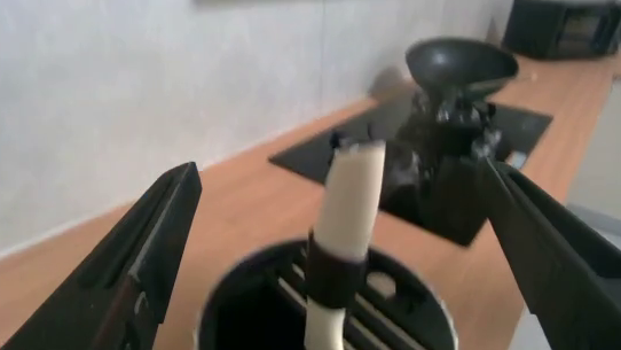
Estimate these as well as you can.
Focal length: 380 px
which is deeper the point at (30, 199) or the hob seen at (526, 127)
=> The hob seen at (526, 127)
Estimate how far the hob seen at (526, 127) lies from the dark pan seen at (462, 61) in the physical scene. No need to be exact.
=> 25 cm
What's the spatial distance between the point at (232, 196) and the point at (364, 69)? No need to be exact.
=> 57 cm
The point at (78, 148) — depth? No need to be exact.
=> 50 cm
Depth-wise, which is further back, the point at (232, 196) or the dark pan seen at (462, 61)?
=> The dark pan seen at (462, 61)
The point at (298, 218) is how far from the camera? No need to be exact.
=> 58 cm
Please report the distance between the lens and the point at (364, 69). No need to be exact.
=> 100 cm
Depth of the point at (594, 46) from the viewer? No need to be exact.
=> 137 cm
